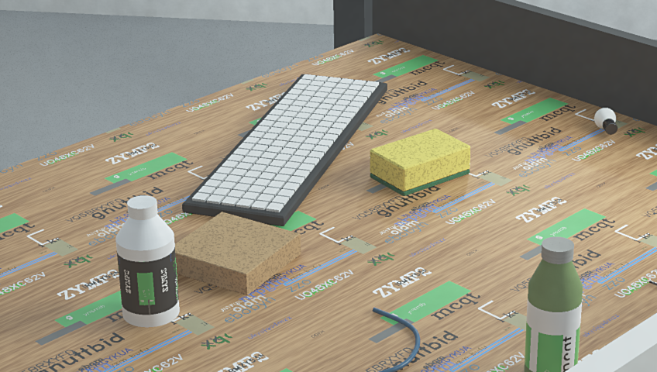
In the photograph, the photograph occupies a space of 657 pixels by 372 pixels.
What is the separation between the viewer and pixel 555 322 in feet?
4.528

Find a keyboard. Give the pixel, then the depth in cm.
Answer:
(287,150), 187.8 cm

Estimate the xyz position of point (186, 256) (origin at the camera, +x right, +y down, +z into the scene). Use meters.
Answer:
(-0.156, 0.077, 1.611)

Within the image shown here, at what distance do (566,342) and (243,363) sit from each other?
12.63 inches

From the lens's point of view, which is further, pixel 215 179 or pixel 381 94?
pixel 381 94

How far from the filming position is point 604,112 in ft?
6.389

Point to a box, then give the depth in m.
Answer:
(235, 253), 1.615 m

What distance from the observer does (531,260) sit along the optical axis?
1.644 m

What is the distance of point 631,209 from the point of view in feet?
5.744

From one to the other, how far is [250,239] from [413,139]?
30.8 centimetres

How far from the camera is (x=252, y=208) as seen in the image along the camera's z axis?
173.9cm

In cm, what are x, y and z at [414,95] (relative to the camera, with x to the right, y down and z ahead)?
(12.1, -12.8, 207.9)

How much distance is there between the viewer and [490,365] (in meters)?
1.454

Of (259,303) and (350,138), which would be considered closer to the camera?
(259,303)

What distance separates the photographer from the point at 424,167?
1795 millimetres

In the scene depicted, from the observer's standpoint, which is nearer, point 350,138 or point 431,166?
point 431,166

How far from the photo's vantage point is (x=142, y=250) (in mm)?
1490

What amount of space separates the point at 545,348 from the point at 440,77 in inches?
31.73

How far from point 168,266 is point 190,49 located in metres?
3.219
